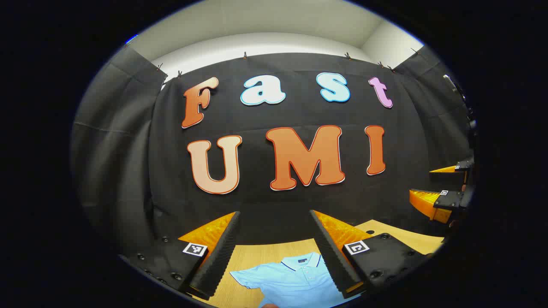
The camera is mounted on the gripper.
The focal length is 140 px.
In this picture, how far from the camera is pixel (266, 135)? Round it. Tell me briefly. -> Roughly 64cm.
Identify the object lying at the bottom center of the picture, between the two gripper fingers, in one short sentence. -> It is a light blue collared shirt.
Where along the depth axis is the light wooden table at (261, 254), counting from the camera? Round it. Answer in a sentence. -> The light wooden table at (261, 254) sits about 52cm away.
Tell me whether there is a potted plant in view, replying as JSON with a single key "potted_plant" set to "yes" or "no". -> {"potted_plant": "no"}
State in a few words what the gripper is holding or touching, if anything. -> Nothing
